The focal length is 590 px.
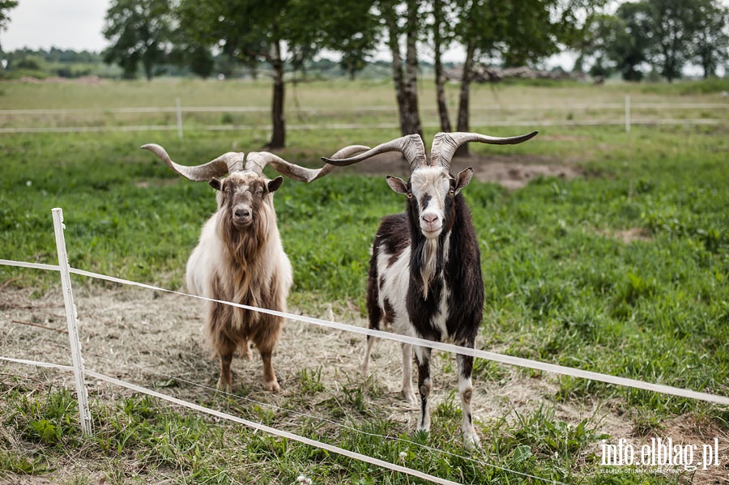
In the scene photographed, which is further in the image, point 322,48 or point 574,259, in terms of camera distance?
point 322,48

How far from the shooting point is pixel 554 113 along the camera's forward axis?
2633 centimetres

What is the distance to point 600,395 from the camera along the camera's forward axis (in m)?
4.68

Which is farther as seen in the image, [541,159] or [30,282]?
[541,159]

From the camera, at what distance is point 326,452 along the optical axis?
13.0ft

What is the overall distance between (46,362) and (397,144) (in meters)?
3.67

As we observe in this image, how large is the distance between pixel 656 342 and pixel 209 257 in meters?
4.03

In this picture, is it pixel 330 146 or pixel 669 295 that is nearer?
pixel 669 295

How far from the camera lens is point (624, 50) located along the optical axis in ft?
201

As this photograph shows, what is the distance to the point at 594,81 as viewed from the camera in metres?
50.1

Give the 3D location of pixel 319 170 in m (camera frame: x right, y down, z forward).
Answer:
(-0.39, -0.63, 5.12)

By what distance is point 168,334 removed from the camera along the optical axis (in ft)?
19.5

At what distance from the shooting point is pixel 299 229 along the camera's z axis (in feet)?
27.7

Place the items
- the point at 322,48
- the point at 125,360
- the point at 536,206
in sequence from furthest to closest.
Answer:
the point at 322,48
the point at 536,206
the point at 125,360

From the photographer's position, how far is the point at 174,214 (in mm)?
8969

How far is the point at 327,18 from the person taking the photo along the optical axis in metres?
12.2

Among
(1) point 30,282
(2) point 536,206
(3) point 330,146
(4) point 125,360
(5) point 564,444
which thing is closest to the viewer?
(5) point 564,444

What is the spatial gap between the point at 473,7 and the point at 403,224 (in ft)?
28.1

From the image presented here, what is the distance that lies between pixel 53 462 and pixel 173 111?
22.4 meters

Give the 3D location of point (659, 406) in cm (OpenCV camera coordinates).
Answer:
(222, 123, 441)

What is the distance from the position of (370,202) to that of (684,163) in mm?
7653

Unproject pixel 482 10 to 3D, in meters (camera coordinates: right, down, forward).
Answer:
(2.39, -4.70, 11.89)

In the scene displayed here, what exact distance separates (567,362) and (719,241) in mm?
3946
